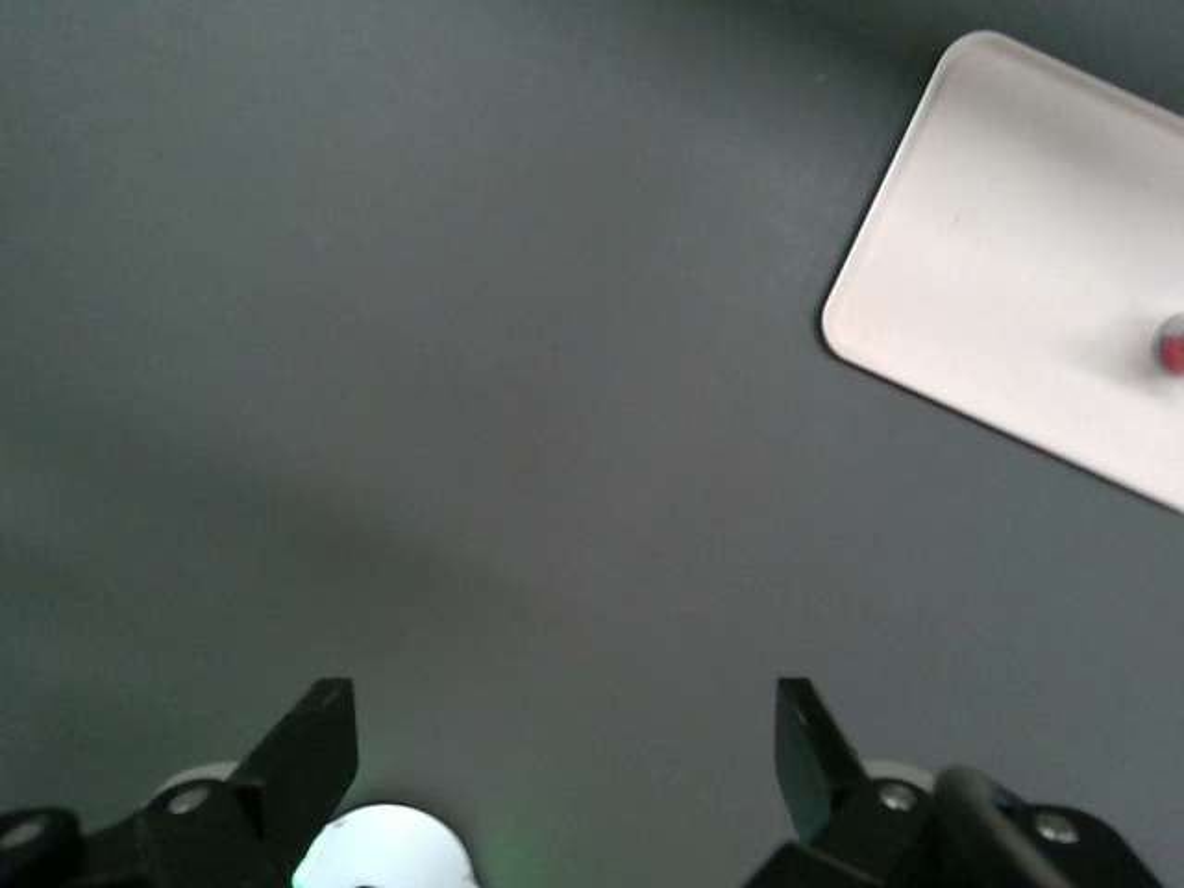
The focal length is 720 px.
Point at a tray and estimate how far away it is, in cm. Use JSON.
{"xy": [999, 278], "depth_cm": 55.2}
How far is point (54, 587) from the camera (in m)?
0.602
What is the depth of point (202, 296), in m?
0.563
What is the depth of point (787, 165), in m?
0.541
